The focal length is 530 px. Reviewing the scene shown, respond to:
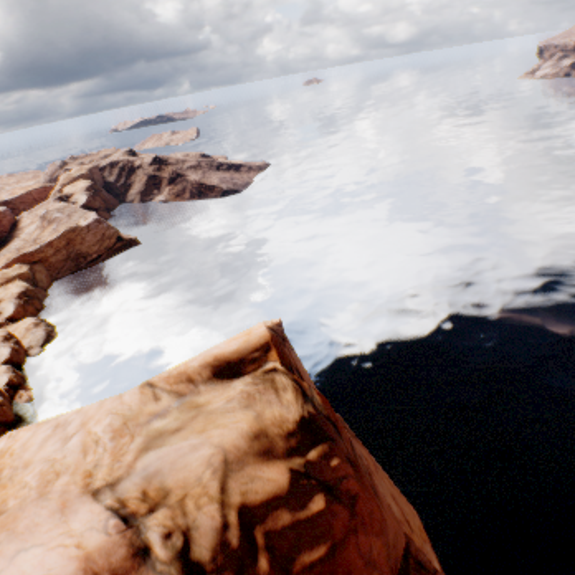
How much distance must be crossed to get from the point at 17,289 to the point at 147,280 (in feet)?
56.9

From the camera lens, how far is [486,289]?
5863 cm

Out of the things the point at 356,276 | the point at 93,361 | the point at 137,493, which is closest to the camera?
the point at 137,493

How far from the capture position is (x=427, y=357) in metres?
49.4

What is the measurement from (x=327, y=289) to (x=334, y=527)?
168 ft

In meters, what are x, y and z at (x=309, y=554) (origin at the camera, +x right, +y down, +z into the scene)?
(0.40, 5.74, 12.70)

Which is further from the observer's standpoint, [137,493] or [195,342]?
[195,342]

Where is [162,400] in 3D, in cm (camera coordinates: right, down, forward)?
(-359, 311, 1530)

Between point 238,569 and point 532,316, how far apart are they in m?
47.7

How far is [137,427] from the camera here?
14.5m

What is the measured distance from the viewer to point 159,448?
1387 cm

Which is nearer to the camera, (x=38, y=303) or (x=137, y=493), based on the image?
(x=137, y=493)

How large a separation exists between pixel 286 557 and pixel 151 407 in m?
5.22

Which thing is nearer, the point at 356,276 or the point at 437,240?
the point at 356,276

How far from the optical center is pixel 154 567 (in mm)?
11122

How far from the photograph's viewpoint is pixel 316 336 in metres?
55.2

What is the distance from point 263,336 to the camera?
18.0 m

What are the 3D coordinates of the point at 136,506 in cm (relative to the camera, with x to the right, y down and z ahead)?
(-341, 476, 1231)

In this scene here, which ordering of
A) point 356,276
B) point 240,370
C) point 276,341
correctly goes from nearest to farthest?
point 240,370, point 276,341, point 356,276

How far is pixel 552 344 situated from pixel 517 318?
4.92m

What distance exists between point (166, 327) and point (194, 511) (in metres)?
50.5

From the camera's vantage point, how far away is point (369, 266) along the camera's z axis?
68034 millimetres

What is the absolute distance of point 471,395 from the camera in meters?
44.2
